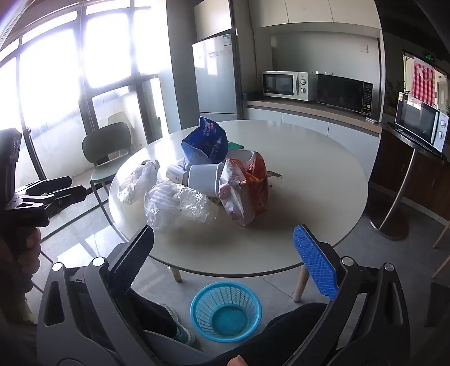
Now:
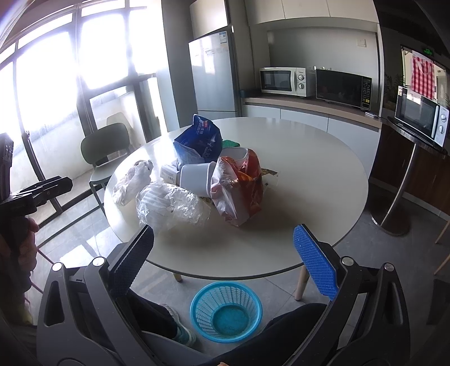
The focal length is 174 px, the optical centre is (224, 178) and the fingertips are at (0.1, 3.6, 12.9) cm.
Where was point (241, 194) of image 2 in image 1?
[249, 194]
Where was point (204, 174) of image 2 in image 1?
[213, 175]
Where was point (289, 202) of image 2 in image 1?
[292, 203]
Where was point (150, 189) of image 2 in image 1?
[159, 188]
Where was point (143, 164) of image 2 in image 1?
[151, 164]
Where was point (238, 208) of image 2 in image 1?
[246, 208]
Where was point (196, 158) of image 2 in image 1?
[204, 159]
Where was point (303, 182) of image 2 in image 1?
[306, 184]
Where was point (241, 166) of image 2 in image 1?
[248, 168]
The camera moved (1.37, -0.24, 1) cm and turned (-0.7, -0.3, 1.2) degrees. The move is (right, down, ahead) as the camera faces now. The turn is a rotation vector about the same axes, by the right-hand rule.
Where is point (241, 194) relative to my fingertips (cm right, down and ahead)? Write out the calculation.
Match in image 1: (249, 194)
Lens distortion: small
Corrected for the turn = (249, 194) rotated by (0.7, 0.3, -1.2) degrees = (250, 191)
Shift in x = 250 - 241 = 9 px, too small to triangulate
Depth by eye ≈ 24.2 cm
Right of the camera = (x - centre x) · depth / focal length = (241 - 224) · 24.2 / 174 = 2.4 cm
Down from the camera = (y - centre y) · depth / focal length = (194 - 178) · 24.2 / 174 = 2.2 cm
From the fingertips = (right, down, depth) - fingertips = (2.4, 2.2, 24.2) - (0.1, 3.6, 12.9) = (2.3, -1.4, 11.3) cm
Would the fingertips close on that exact spot? no
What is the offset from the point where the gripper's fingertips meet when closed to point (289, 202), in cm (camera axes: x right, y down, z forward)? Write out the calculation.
Match in image 1: (292, 203)
Lens distortion: small
Corrected for the turn = (292, 203) rotated by (0.7, 0.3, -1.2) degrees = (293, 199)
Shift in x = 293 - 289 = 4 px, too small to triangulate
Depth by eye ≈ 29.4 cm
Right of the camera ≈ 11.6 cm
Down from the camera ≈ 4.4 cm
From the fingertips = (right, down, depth) - fingertips = (11.6, 4.4, 29.4) - (0.1, 3.6, 12.9) = (11.5, 0.8, 16.5) cm
Would the fingertips close on that exact spot? no
